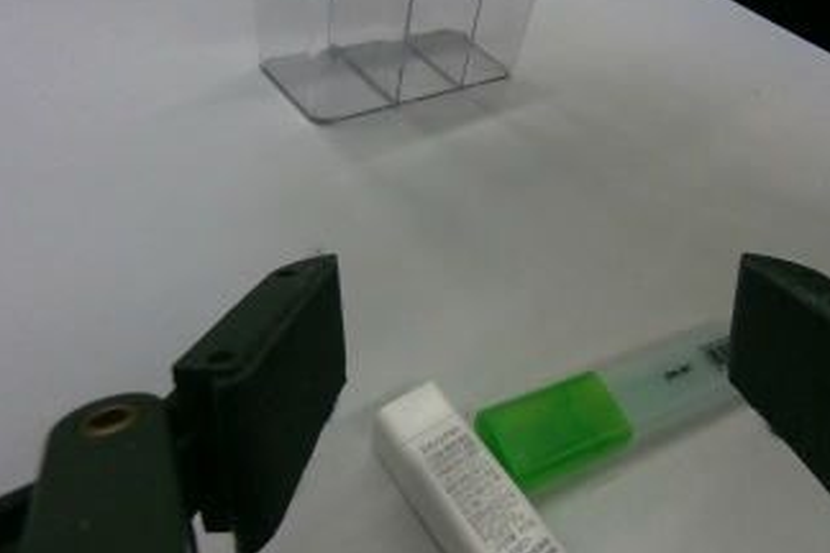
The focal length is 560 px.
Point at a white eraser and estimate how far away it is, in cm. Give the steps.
Location: (464, 480)
Endpoints: (424, 520), (499, 462)
Size in the image = √((499 − 424)² + (520 − 462)²) = 95 px
Actual size ≈ 2.3 cm
Depth = focal length × actual size ÷ size in the image = 560 × 2.3 ÷ 95 = 13.6 cm
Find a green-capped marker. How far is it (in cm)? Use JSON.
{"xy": [593, 413], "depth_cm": 16.0}
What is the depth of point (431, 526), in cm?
13.7
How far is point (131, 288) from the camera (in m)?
0.17
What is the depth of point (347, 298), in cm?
18.8
